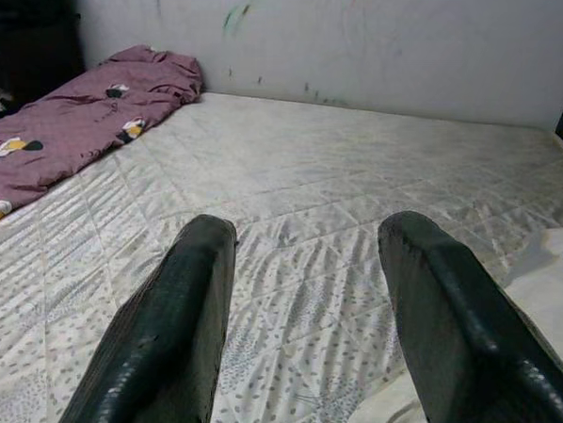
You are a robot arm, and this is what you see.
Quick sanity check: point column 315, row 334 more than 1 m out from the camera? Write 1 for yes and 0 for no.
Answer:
0
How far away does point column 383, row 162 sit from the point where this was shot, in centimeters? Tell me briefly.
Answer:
From the lens, point column 383, row 162 is about 102.8 cm away.
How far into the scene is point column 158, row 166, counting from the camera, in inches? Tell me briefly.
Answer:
Point column 158, row 166 lies at roughly 38.7 in from the camera.
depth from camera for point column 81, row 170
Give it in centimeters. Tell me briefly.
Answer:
The camera is separated from point column 81, row 170 by 95.8 cm.
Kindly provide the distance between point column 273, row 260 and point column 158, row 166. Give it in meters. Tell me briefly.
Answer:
The 3D distance between point column 273, row 260 and point column 158, row 166 comes to 0.469 m.
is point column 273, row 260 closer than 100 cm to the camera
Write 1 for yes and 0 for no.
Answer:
1
